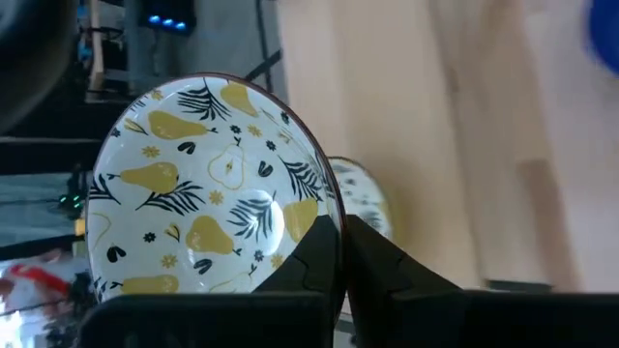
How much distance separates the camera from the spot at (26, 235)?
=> I'd estimate 249.2 cm.
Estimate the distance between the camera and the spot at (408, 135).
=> Its depth is about 27.2 cm.
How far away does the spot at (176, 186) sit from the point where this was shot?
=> That's 15.6 cm.
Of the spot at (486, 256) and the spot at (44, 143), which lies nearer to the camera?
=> It looks like the spot at (486, 256) is nearer.
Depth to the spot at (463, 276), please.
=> I'd say 23.8 cm.
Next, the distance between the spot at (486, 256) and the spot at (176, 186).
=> It comes to 35.8 cm.
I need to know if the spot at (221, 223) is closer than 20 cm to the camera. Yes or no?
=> yes
